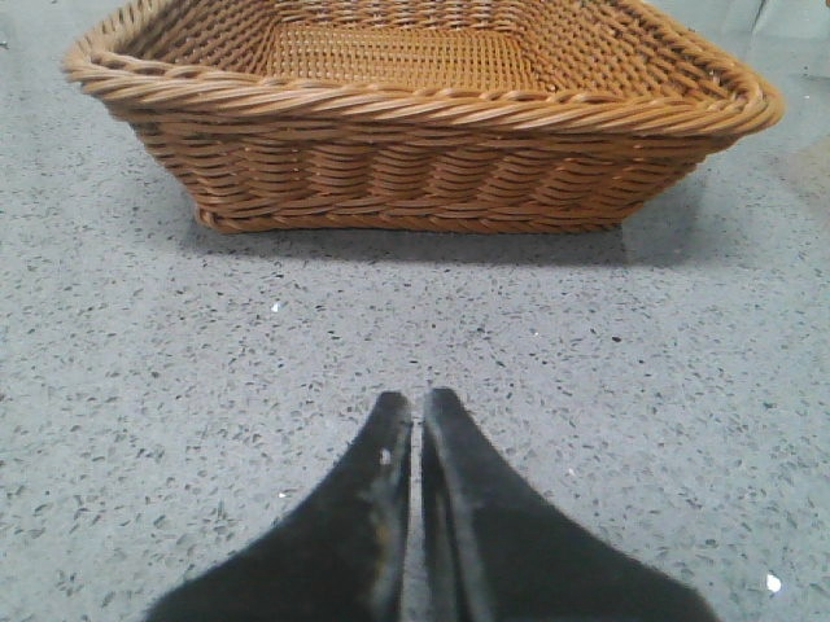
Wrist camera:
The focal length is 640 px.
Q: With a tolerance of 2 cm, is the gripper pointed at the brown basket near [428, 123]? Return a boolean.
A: False
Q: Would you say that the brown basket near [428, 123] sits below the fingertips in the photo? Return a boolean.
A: False.
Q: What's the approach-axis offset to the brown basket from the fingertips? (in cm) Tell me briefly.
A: 10.3 cm or so.
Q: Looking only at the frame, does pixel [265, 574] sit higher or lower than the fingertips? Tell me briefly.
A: Pixel [265, 574] is lower in the frame.
